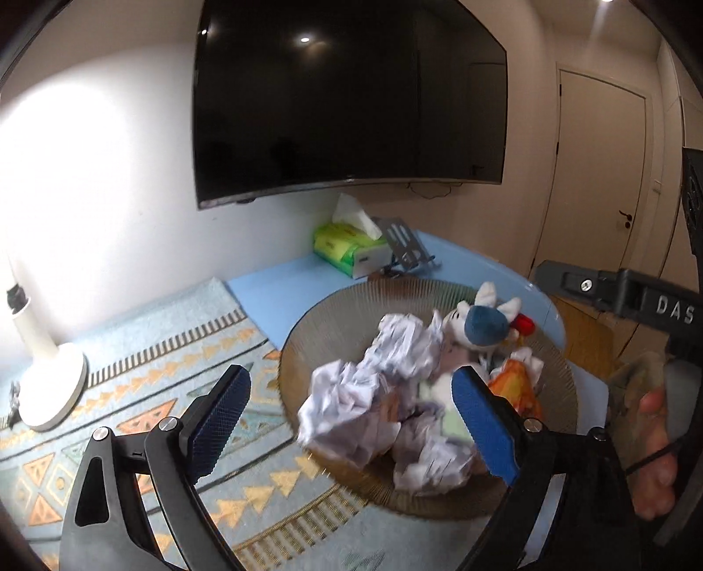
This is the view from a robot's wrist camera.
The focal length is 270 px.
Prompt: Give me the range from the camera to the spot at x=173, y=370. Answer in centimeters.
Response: 25.9 cm.

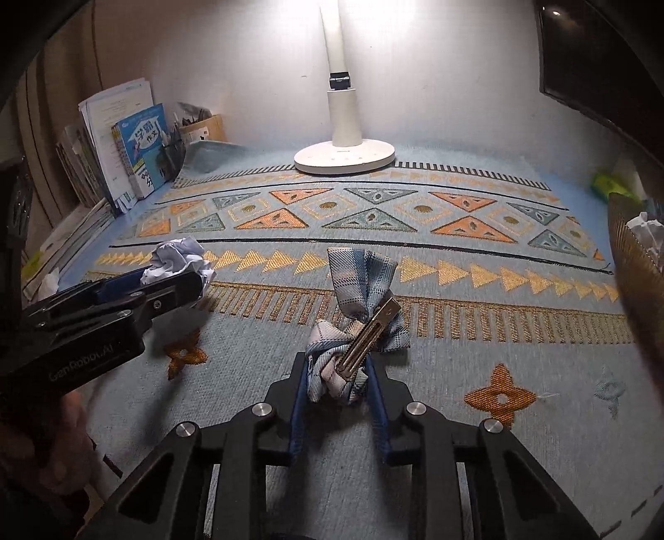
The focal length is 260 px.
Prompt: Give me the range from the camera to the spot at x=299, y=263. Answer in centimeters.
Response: 19.8 cm.

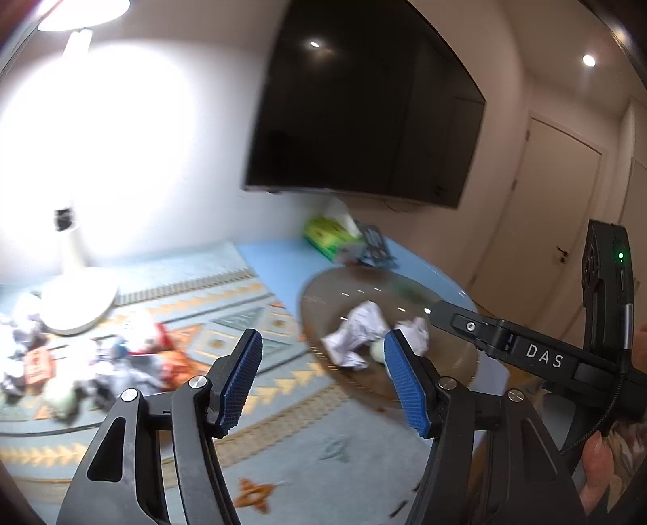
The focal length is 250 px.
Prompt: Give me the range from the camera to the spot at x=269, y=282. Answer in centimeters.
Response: 44.2 cm.

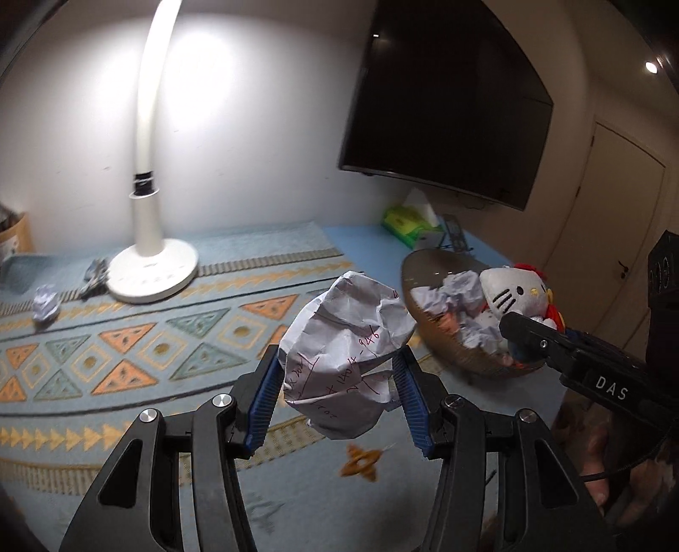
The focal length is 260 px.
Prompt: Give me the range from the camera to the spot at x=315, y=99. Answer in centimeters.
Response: 38.7 cm.

